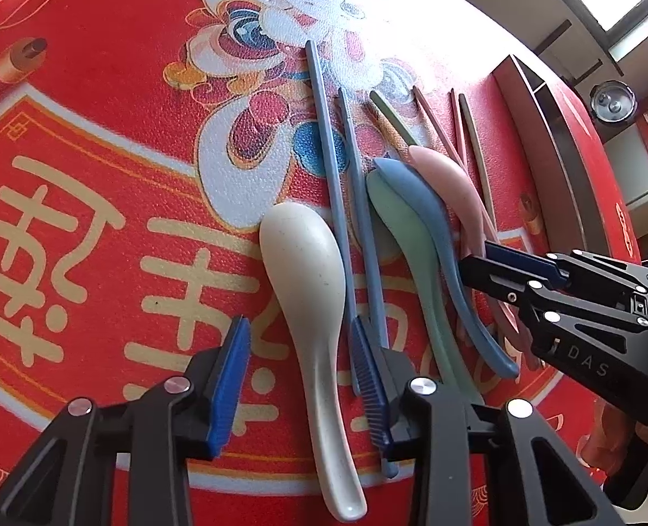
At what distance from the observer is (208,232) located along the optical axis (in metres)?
0.141

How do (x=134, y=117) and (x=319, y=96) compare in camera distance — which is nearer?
(x=134, y=117)

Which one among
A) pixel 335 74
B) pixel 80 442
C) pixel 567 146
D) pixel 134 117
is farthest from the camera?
pixel 567 146

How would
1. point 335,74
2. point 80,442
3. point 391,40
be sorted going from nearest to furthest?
point 80,442 < point 335,74 < point 391,40

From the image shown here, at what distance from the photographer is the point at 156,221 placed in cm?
13.2

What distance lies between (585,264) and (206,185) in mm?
217

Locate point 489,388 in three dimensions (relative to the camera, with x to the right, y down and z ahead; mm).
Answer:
(106, 81, 184)

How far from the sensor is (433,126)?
235 millimetres

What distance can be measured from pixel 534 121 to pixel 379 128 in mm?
210

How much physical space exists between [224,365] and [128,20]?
227 millimetres

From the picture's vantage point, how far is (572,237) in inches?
9.24

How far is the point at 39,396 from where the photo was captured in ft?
0.293

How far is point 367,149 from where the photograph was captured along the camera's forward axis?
196mm

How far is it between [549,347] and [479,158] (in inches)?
7.02

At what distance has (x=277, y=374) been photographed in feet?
0.446

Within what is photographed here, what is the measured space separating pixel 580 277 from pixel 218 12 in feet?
0.985

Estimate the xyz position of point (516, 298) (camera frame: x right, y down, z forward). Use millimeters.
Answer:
(97, 19, 148)

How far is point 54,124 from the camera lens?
0.388ft

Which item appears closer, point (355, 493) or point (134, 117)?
point (355, 493)

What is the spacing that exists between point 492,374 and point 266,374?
14.5cm

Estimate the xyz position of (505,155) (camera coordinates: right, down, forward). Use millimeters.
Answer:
(176, -99, 275)

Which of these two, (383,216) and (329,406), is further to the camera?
(383,216)

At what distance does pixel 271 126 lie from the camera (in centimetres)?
17.2
